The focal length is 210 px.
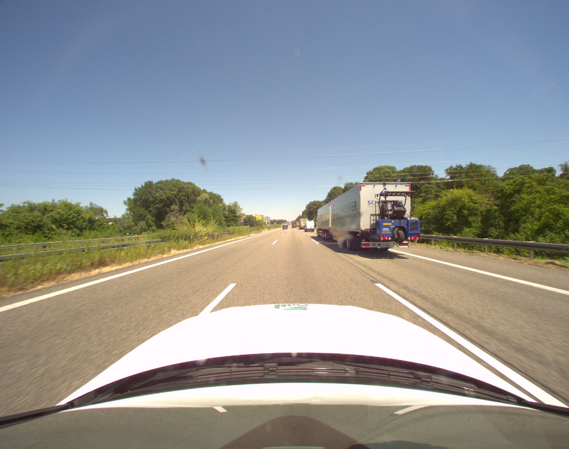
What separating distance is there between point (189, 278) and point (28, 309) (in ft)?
9.87

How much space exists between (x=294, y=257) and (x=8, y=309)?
26.9 feet

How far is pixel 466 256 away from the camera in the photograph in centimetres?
978

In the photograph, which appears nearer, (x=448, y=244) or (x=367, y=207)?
(x=367, y=207)

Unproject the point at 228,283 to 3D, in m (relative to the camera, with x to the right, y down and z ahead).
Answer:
(-1.61, 1.59, 5.69)

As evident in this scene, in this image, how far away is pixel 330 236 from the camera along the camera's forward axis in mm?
19697

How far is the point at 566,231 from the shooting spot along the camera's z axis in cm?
950

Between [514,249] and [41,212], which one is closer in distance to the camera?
[514,249]

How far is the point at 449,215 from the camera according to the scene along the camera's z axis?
56.4 feet

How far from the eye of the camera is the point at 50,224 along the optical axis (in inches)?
1046

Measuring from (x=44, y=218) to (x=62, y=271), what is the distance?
3106 cm

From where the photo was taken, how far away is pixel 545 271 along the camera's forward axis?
663cm

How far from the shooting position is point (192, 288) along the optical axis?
5.28m

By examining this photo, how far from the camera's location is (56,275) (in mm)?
6359

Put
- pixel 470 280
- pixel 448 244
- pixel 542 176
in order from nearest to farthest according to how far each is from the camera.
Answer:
pixel 470 280 < pixel 542 176 < pixel 448 244

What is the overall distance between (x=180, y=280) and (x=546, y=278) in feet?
33.1

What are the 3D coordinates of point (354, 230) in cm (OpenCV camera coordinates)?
(357, 41, 1157)

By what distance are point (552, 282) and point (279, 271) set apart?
7230mm

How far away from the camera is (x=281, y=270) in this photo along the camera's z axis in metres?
7.23

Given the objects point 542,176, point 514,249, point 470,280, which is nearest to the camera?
point 470,280

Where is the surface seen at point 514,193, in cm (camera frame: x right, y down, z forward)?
(1395, -180, 1316)

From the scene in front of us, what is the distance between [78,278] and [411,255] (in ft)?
42.5

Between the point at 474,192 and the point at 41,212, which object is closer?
the point at 474,192
